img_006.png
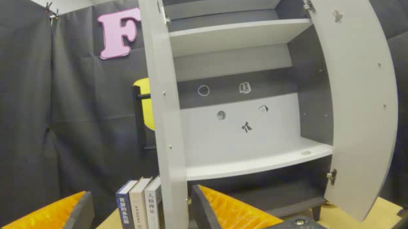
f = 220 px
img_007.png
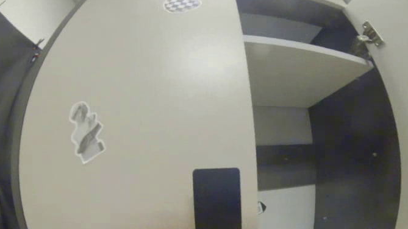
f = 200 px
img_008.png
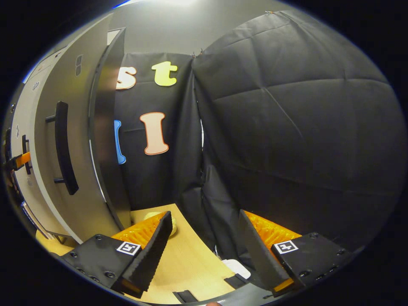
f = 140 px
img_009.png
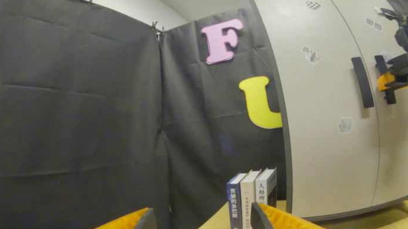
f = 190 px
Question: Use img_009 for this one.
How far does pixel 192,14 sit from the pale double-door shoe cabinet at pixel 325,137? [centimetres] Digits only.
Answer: 288.1

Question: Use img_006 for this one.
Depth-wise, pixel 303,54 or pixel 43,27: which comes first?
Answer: pixel 303,54

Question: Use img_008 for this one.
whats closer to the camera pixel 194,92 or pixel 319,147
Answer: pixel 319,147

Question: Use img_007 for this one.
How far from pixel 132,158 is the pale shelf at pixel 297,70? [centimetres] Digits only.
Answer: 31.2

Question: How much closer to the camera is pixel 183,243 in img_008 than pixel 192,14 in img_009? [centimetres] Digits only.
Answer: 213.6

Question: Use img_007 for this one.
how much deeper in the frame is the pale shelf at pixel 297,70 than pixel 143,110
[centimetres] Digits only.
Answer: 14.3

